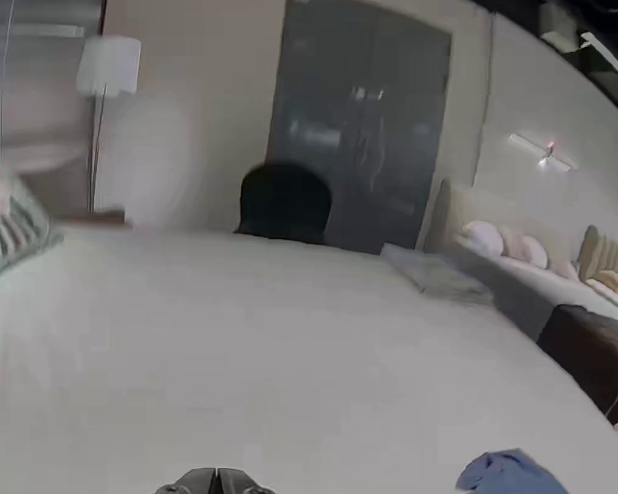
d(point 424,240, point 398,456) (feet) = 10
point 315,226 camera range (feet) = 6
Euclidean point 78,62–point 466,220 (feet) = 10
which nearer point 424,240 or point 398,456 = point 398,456
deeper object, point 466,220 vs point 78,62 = point 466,220
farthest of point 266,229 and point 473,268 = point 473,268
